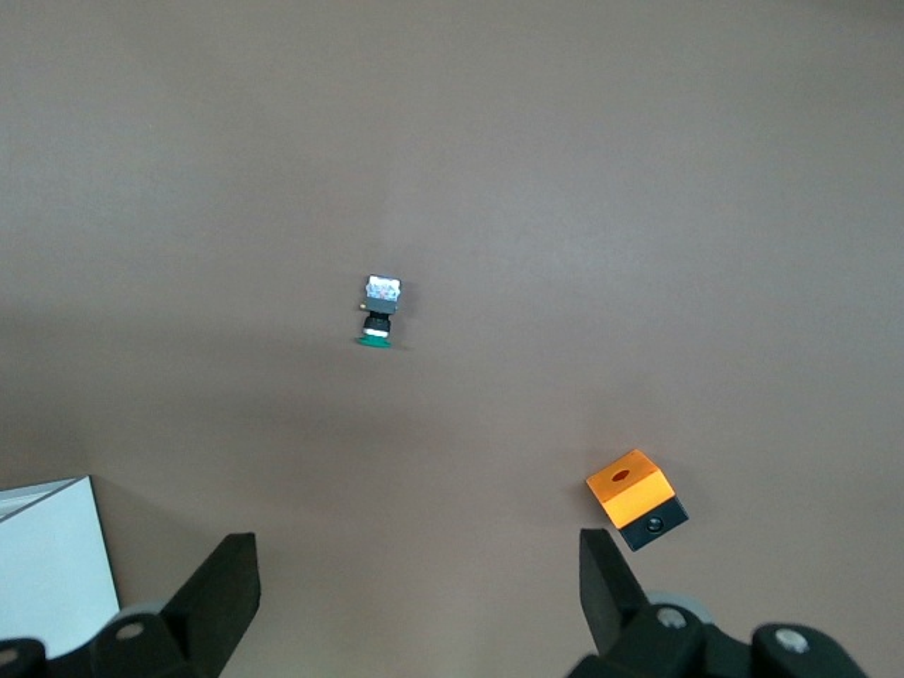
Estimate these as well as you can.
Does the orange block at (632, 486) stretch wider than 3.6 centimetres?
yes
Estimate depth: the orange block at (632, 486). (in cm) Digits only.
57.1
